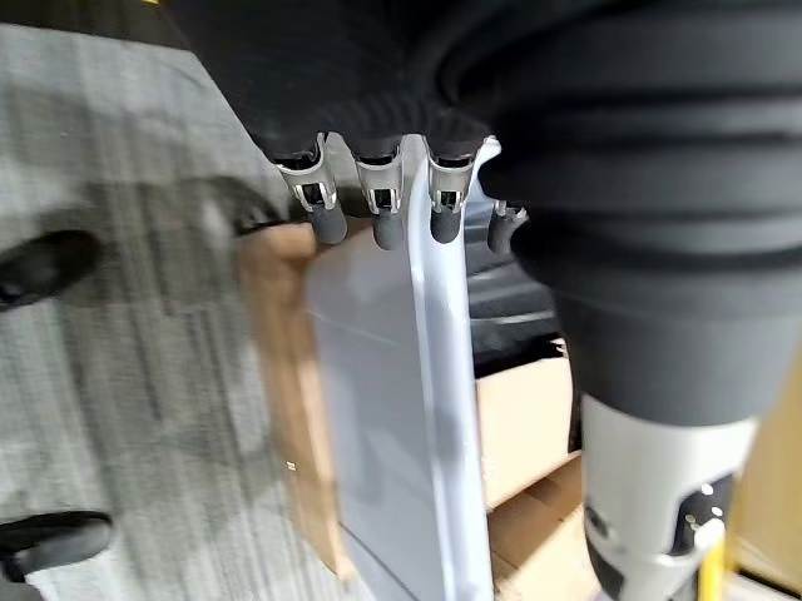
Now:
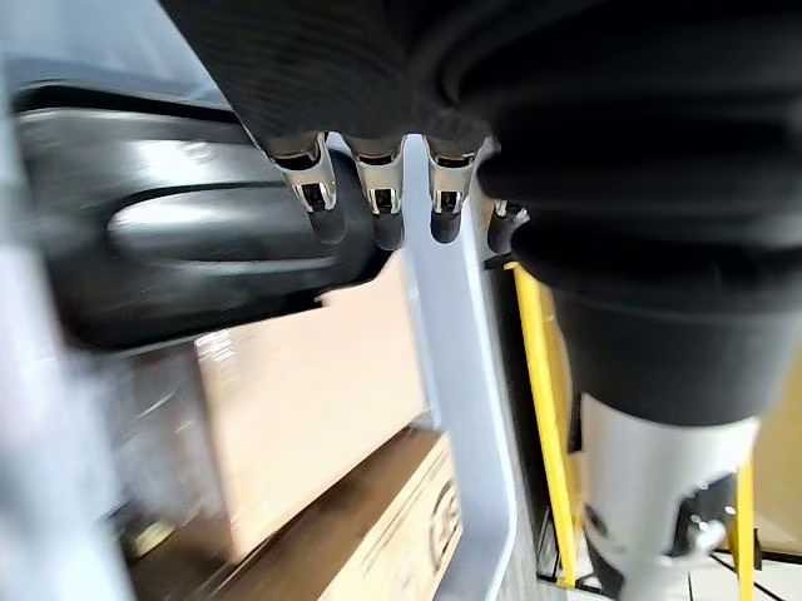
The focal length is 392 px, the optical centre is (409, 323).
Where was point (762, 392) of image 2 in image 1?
on the gripper
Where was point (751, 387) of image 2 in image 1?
on the gripper
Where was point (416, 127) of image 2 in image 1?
on the gripper
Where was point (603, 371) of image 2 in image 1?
on the gripper
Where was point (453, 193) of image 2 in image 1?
on the gripper
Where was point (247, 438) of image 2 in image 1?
[507, 435]
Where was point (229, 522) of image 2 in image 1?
[491, 484]
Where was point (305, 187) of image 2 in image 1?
on the gripper
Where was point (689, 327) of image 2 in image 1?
on the gripper
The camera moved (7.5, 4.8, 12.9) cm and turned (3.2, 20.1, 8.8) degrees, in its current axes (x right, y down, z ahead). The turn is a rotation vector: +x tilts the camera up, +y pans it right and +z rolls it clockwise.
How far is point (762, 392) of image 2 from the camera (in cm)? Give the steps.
Same point in image 1: it moves with the camera, so can't triangulate
Depth ≈ 5.6 cm
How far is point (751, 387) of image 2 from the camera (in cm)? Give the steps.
Same point in image 1: it moves with the camera, so can't triangulate
Depth ≈ 5.5 cm
